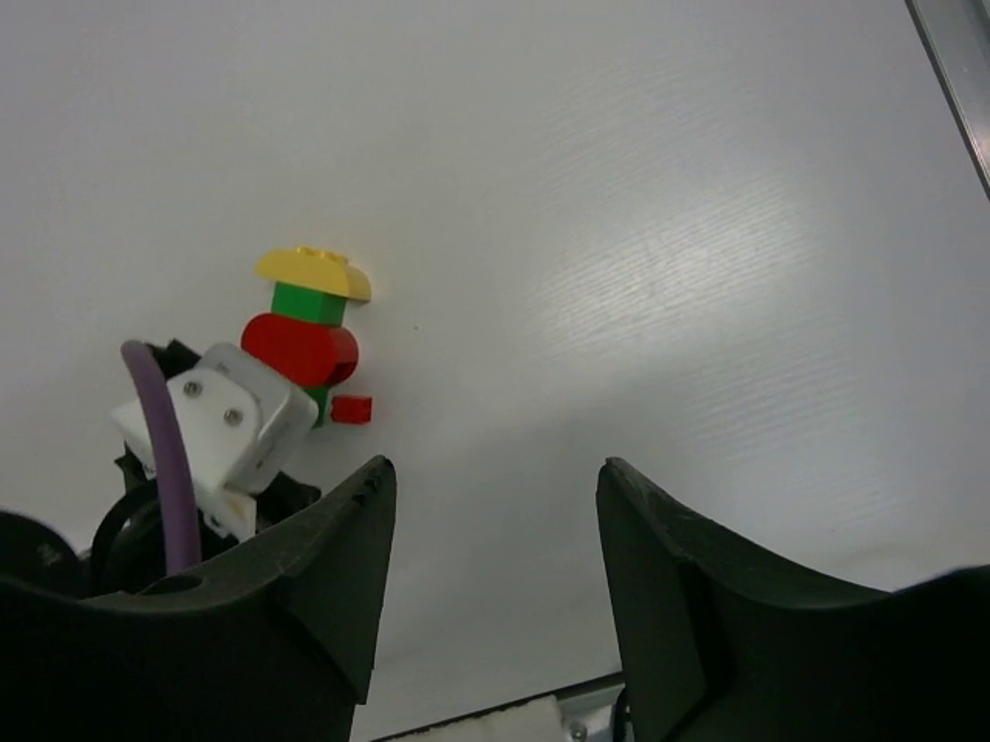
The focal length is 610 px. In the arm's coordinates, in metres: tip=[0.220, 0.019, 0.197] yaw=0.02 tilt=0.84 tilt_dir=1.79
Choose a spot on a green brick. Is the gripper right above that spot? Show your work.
Green brick: at (307, 305)
Going straight down, the gripper lands at: (575, 405)
Error right in the image: about -0.148 m
Error up in the image: about 0.059 m
Image right, in the arm's axes = (cos(yaw), sin(yaw)) = (cos(0.02), sin(0.02)) = (1.000, 0.020)
Image up, in the arm's axes = (-sin(yaw), cos(yaw)) = (-0.020, 1.000)
Move = error right * image right + error up * image up = -0.148 * (1.000, 0.020) + 0.059 * (-0.020, 1.000) = (-0.149, 0.056) m
Goal = tip + move = (0.220, 0.019) + (-0.149, 0.056) = (0.071, 0.075) m
Length of the move = sqrt((-0.149)^2 + 0.056^2) = 0.159 m
Lined up (within 0.02 m)? 0.159 >= 0.02, so no
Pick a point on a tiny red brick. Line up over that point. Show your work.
Tiny red brick: at (348, 408)
Going straight down, the gripper lands at: (575, 405)
Error right in the image: about -0.133 m
Error up in the image: about -0.001 m
Image right, in the arm's axes = (cos(yaw), sin(yaw)) = (cos(0.02), sin(0.02)) = (1.000, 0.020)
Image up, in the arm's axes = (-sin(yaw), cos(yaw)) = (-0.020, 1.000)
Move = error right * image right + error up * image up = -0.133 * (1.000, 0.020) + (-0.001) * (-0.020, 1.000) = (-0.133, -0.004) m
Goal = tip + move = (0.220, 0.019) + (-0.133, -0.004) = (0.087, 0.015) m
Length of the move = sqrt((-0.133)^2 + (-0.004)^2) = 0.133 m
Lined up before moving (within 0.02 m)? 0.133 >= 0.02, so no
